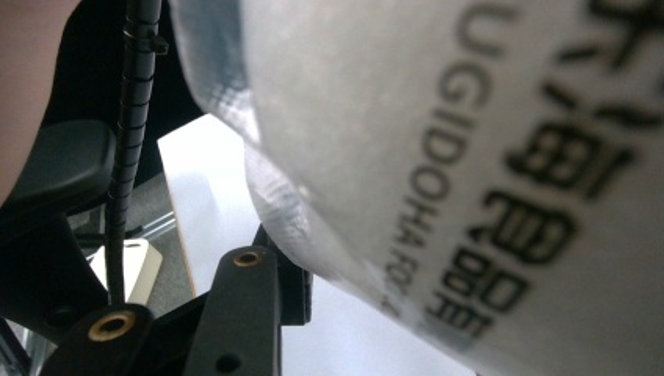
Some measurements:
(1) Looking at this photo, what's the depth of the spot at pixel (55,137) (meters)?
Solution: approximately 0.246m
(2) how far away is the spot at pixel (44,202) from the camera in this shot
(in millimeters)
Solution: approximately 209mm
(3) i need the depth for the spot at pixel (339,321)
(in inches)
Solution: approximately 8.0in
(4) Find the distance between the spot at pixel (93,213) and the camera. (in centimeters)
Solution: approximately 132.1cm
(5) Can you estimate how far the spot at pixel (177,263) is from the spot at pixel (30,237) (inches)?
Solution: approximately 37.1in
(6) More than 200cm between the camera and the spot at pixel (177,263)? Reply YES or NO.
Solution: NO
